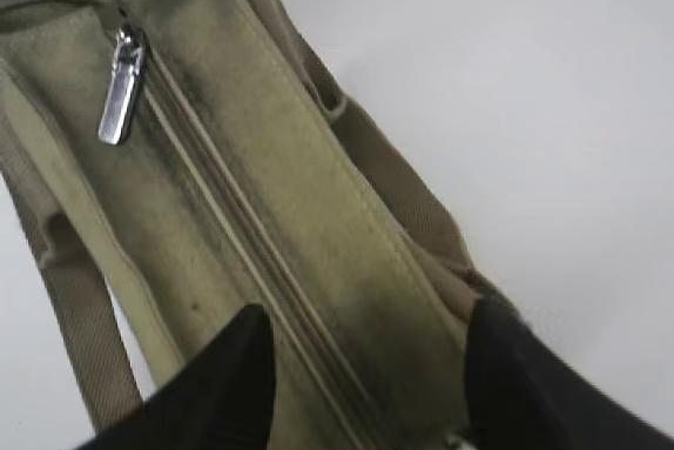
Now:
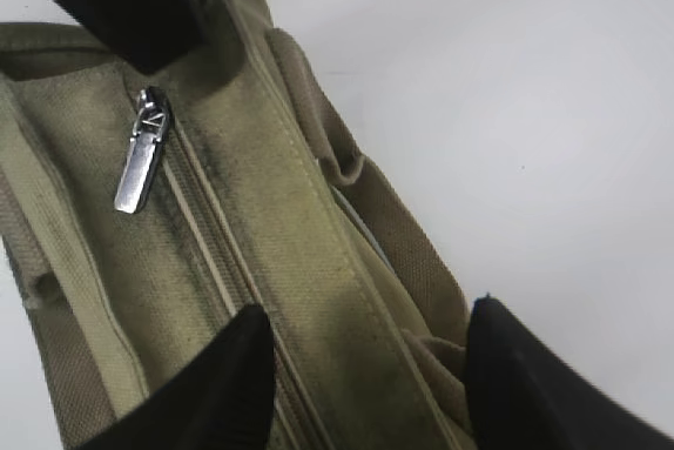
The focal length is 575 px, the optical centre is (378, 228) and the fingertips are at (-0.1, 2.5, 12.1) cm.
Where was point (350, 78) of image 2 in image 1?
[341, 48]
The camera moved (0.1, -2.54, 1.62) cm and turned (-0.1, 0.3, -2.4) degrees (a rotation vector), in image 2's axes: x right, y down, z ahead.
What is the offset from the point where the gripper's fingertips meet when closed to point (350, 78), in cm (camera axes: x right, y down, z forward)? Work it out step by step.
Same point in image 1: (341, 48)
Lens distortion: small
Corrected for the turn = (341, 48) rotated by (0.1, -0.3, 2.4) degrees = (346, 45)
Disparity in y = 45 − 78 = -33 px
Pixels from centre = 45 − 228 = -183 px
Depth = (focal length × move down − pixels from centre × move ahead) / disparity = (575 × (-2.54) − (-183) × 1.62) / (-33) = (-1460.5 − (-296.46)) / (-33) = -1164.04 / (-33) = 35.3 cm
Right of the camera = (x − centre x) × depth / focal length = (350 − 378) × 35.3 / 575 = -1.7 cm
Down from the camera = (y − centre y) × depth / focal length = (78 − 228) × 35.3 / 575 = -9.2 cm
From the fingertips = (right, down, depth) − fingertips = (-1.7, -9.2, 35.3) − (-0.1, 2.5, 12.1) = (-1.6, -11.7, 23.2) cm
Between the fingers? no
